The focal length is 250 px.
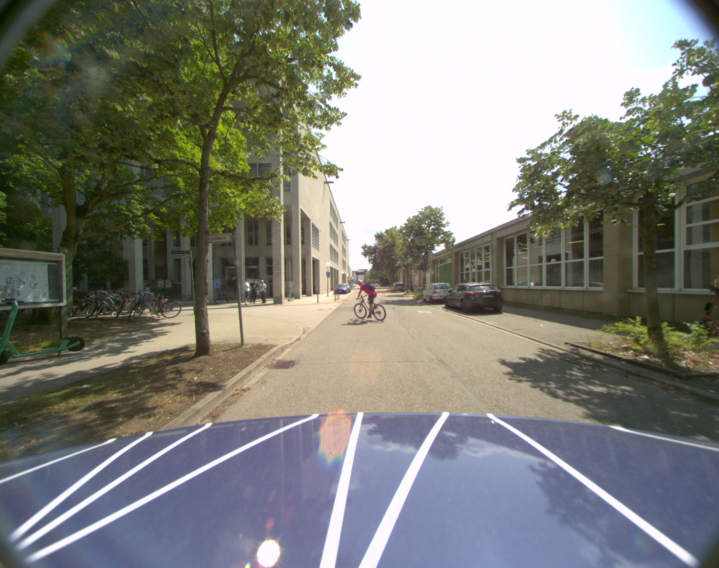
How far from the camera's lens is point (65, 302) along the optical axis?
605 centimetres

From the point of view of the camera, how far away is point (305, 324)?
1053 cm

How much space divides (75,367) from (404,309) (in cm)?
1404

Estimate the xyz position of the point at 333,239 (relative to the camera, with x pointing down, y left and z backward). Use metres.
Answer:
(-9.61, 5.52, -50.90)

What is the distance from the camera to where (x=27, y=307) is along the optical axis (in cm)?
542

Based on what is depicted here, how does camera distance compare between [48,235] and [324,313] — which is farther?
[48,235]

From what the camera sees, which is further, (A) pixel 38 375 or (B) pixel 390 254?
(B) pixel 390 254

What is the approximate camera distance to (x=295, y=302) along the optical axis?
68.5 feet

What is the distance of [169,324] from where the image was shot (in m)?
9.77

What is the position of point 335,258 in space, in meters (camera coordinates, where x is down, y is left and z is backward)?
(-6.21, 5.45, -54.76)

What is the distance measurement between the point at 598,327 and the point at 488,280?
10.4 meters

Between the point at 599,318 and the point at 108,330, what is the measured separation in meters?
17.3

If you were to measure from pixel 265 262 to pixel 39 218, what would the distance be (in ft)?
58.8

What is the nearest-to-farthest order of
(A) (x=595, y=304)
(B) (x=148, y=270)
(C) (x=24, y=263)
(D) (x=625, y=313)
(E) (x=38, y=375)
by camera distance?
(E) (x=38, y=375) → (C) (x=24, y=263) → (D) (x=625, y=313) → (A) (x=595, y=304) → (B) (x=148, y=270)

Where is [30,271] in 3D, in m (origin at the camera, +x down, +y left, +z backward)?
(-0.33, 7.16, -5.47)

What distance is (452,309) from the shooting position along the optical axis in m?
15.4

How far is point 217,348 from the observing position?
6342 millimetres

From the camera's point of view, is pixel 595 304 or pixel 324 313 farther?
pixel 324 313

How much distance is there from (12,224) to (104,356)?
11.5m

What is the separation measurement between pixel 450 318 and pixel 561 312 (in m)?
4.85

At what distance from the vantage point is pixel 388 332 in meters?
8.68

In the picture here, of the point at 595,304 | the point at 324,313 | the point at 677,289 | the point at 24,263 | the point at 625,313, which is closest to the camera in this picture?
the point at 24,263

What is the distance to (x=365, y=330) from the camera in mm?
8903
